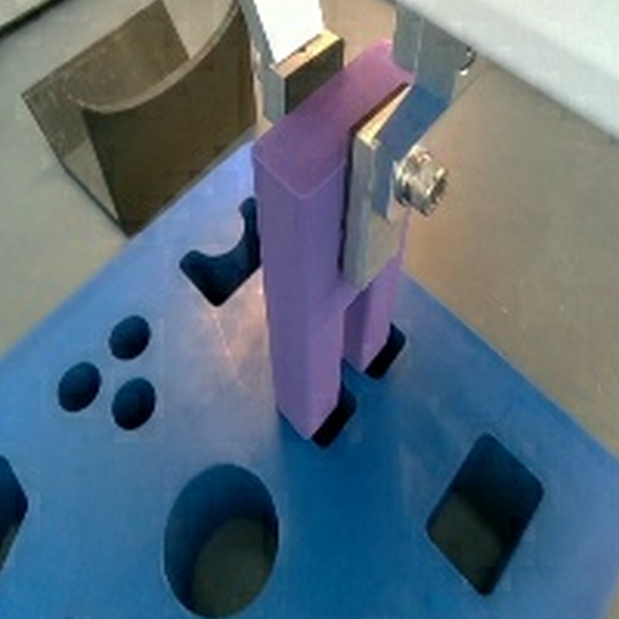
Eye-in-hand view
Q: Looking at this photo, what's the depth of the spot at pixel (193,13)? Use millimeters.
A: about 435 millimeters
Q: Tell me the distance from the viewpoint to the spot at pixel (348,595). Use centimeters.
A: about 16.9 centimeters
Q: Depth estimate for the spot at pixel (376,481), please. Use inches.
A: about 7.4 inches
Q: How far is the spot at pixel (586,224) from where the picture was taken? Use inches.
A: about 12.3 inches
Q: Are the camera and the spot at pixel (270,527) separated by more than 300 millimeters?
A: no
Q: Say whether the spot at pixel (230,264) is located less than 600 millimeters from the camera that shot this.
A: yes
